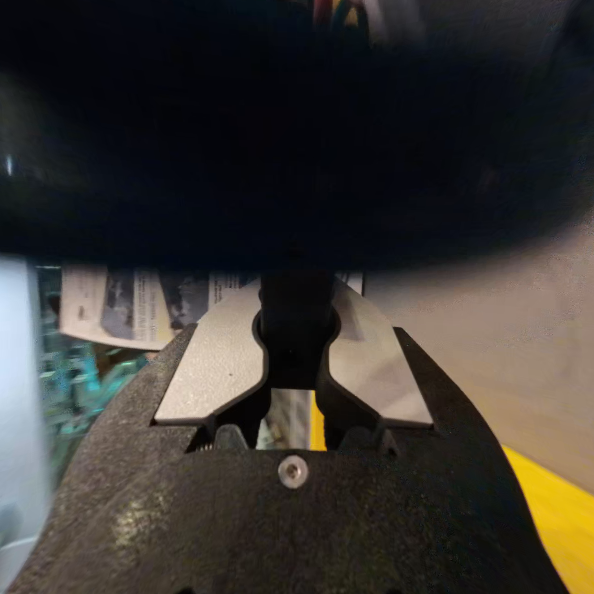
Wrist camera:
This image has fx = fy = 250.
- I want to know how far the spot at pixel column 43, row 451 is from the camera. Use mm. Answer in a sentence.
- From the viewpoint of this photo, the spot at pixel column 43, row 451 is 2243 millimeters away.
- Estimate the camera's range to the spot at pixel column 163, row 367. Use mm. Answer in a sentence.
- The estimated depth of the spot at pixel column 163, row 367 from the camera is 75 millimeters.
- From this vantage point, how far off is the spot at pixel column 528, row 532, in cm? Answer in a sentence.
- The estimated depth of the spot at pixel column 528, row 532 from the camera is 4.6 centimeters.
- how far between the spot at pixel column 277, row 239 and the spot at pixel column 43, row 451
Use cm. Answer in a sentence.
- In the real scene, the spot at pixel column 277, row 239 and the spot at pixel column 43, row 451 are separated by 346.2 centimeters, point to point.
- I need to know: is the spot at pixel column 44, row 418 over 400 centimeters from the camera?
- no
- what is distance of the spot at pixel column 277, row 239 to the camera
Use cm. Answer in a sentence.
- The camera is separated from the spot at pixel column 277, row 239 by 4.6 centimeters.
